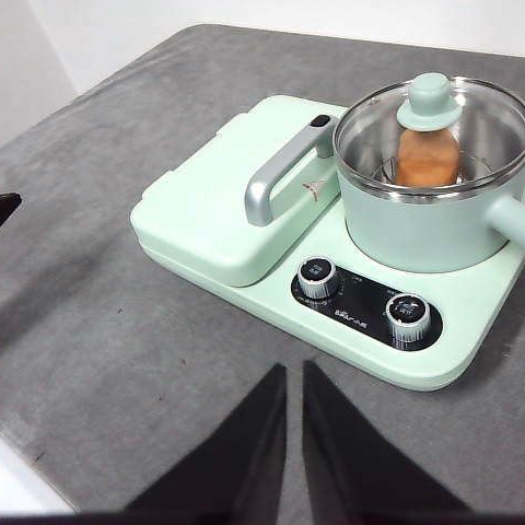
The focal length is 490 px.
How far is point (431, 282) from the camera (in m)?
0.409
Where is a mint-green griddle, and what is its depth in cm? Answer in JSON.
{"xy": [191, 224], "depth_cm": 46.8}
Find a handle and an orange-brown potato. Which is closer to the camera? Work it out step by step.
Handle: at (316, 133), depth ≈ 46.1 cm
Orange-brown potato: at (428, 153), depth ≈ 39.3 cm
Comparison: 39.3 < 46.1
Answer: orange-brown potato
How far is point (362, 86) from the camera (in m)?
0.751
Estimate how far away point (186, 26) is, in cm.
107.3
